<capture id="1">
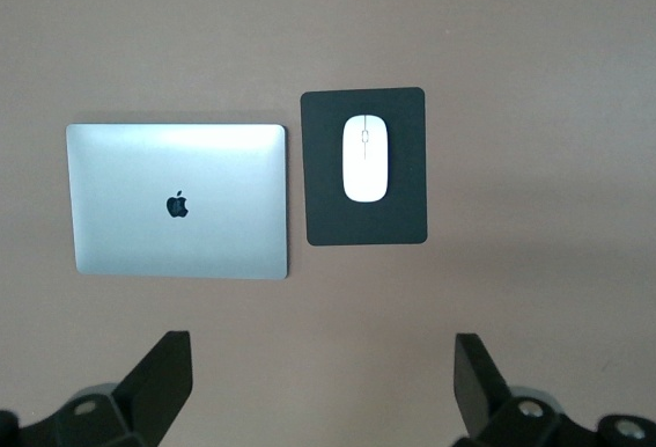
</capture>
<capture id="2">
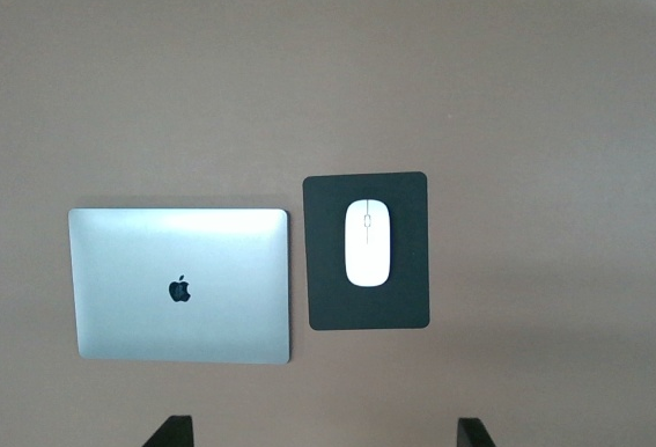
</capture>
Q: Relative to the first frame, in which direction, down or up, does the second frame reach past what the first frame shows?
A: up
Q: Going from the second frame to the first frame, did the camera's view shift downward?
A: yes
